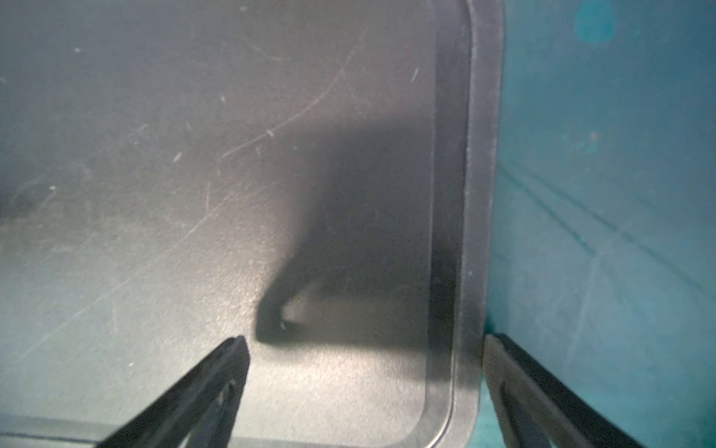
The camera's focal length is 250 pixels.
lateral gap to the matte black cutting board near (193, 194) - Left: 6 centimetres
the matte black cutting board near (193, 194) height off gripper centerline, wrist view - Up: 5 centimetres
